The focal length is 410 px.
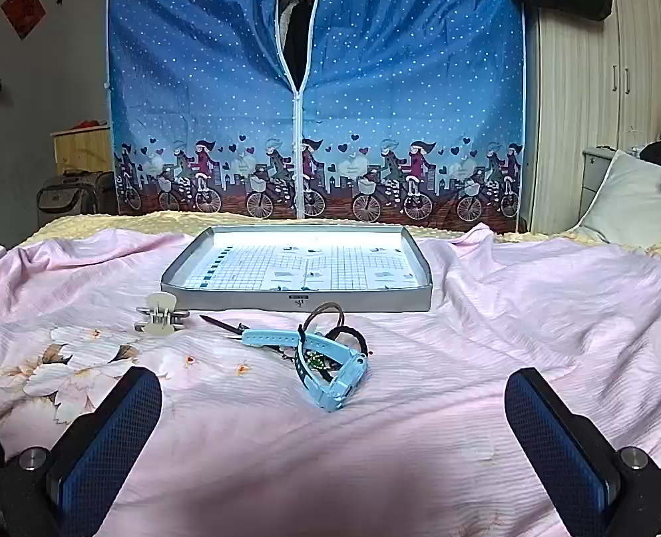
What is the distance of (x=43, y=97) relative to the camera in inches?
82.03

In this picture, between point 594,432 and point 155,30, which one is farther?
point 155,30

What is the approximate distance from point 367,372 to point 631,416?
0.242m

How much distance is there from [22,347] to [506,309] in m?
0.543

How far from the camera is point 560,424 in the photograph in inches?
3.01

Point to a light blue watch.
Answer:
(327,364)

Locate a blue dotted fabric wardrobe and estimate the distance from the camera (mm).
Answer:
[314, 57], 1230 mm

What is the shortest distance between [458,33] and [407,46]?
0.583 ft

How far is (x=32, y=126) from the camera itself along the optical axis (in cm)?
203.4

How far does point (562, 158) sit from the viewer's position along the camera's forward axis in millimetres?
1287

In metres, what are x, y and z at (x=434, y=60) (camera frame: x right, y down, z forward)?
(0.332, -0.663, 1.158)

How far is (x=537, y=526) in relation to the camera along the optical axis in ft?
0.569

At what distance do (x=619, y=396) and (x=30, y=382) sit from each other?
497mm

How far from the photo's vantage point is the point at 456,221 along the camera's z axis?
135.7cm

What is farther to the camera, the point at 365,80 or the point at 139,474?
the point at 365,80

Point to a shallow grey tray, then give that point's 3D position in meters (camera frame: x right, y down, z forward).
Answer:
(297,301), at (-0.039, 0.040, 0.491)

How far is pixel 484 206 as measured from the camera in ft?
4.403

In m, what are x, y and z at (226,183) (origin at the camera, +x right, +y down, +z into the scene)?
(-0.364, -0.294, 1.382)

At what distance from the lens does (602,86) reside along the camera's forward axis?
115.7 cm

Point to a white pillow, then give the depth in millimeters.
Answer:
(630, 200), 816 millimeters

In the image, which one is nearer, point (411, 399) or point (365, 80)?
point (411, 399)
